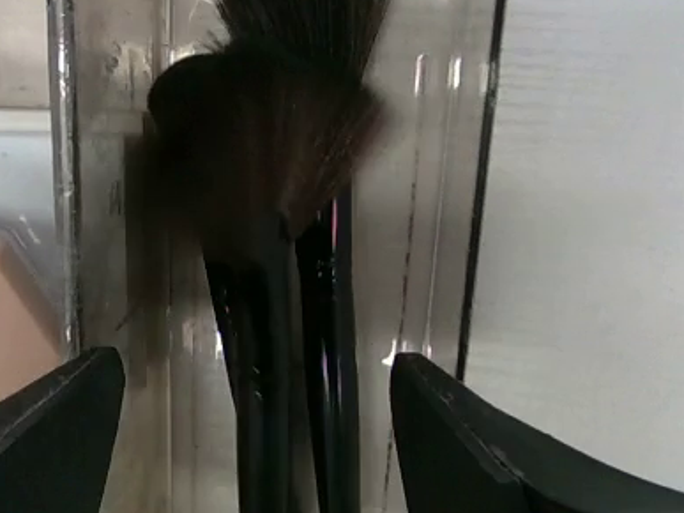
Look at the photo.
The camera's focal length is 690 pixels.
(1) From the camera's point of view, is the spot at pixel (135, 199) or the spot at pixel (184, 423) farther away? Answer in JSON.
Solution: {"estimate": "spot at pixel (184, 423)"}
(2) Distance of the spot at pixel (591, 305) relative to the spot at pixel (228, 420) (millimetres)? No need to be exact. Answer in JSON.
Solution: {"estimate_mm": 106}
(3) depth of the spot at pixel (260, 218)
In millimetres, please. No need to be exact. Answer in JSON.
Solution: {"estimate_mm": 150}
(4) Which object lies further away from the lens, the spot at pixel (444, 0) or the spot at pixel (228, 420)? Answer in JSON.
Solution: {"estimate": "spot at pixel (228, 420)"}
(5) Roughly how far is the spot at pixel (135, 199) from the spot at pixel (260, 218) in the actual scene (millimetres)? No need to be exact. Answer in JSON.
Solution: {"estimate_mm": 35}
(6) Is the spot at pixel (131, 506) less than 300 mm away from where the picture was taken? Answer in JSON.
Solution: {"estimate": true}
